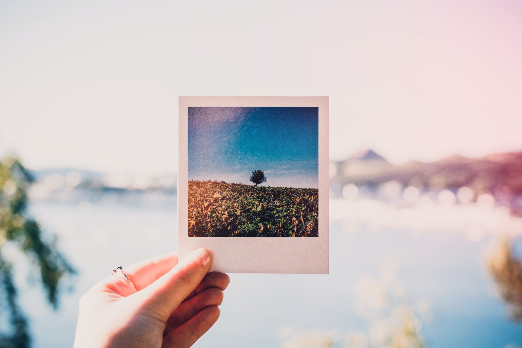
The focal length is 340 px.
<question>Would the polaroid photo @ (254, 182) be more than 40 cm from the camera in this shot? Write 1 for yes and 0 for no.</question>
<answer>0</answer>
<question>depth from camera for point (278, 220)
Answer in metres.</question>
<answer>About 0.21 m.</answer>
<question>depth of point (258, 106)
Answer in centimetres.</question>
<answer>21 cm from the camera.</answer>
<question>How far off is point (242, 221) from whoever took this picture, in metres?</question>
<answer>0.20 m from the camera.</answer>
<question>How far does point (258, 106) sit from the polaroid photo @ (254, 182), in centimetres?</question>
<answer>Just about 5 cm.</answer>
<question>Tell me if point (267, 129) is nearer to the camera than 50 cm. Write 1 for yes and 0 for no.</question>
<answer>1</answer>
